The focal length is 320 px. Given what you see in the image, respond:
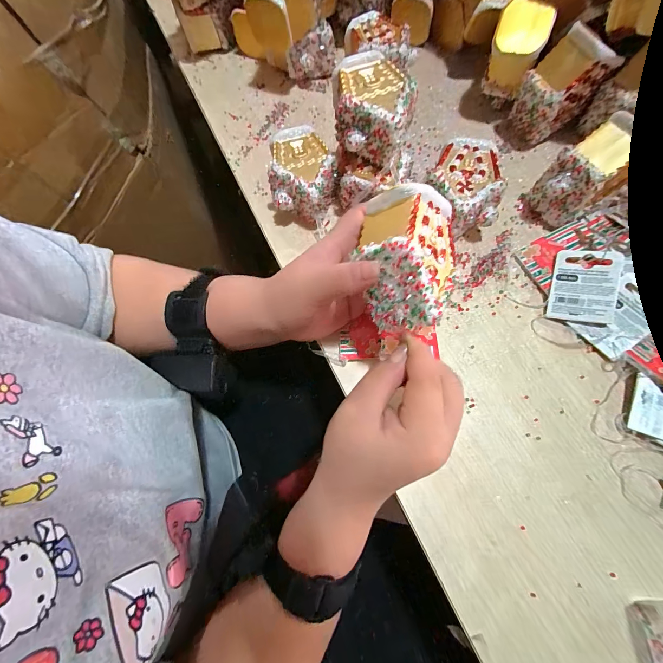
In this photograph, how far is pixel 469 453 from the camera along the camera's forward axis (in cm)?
24.0

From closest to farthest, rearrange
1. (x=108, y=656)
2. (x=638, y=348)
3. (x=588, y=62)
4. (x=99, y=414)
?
1. (x=108, y=656)
2. (x=99, y=414)
3. (x=638, y=348)
4. (x=588, y=62)

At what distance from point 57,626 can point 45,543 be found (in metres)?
0.038

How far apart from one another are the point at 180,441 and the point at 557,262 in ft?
1.125

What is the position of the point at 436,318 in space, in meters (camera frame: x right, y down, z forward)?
(0.061, -0.007, 0.185)

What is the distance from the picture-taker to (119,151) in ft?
1.589

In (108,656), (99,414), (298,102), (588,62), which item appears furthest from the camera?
(298,102)

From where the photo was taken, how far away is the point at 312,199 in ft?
0.922

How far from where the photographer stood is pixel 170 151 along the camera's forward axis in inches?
22.61

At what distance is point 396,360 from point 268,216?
0.697 ft

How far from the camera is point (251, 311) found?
0.244 metres

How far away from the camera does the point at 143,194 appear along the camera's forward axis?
1.856 feet

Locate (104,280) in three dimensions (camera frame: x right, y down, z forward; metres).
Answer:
(-0.186, -0.042, 0.261)

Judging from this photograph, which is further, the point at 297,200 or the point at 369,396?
the point at 297,200

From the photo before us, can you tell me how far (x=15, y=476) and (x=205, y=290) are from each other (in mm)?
157

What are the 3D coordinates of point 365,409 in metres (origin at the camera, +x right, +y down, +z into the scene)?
(0.020, 0.046, 0.189)

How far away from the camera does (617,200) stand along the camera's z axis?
29.7cm

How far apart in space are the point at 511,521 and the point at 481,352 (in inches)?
4.86

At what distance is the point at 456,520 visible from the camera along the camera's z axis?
8.81 inches

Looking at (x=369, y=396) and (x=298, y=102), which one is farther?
(x=298, y=102)

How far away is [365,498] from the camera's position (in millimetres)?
198

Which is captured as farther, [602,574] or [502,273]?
[502,273]

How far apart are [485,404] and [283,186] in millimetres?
256
